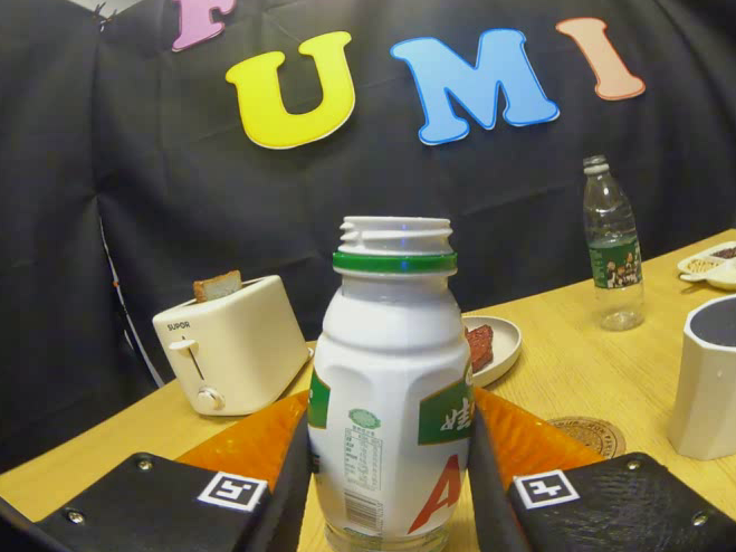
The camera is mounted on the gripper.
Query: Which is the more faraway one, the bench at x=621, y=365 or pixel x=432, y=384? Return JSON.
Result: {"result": "bench at x=621, y=365"}
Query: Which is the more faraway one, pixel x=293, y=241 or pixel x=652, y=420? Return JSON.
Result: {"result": "pixel x=293, y=241"}
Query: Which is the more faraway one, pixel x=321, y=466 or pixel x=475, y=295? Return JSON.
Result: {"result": "pixel x=475, y=295"}
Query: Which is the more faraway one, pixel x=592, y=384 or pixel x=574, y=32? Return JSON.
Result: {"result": "pixel x=574, y=32"}
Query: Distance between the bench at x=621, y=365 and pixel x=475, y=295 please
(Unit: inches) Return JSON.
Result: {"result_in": 19.2}
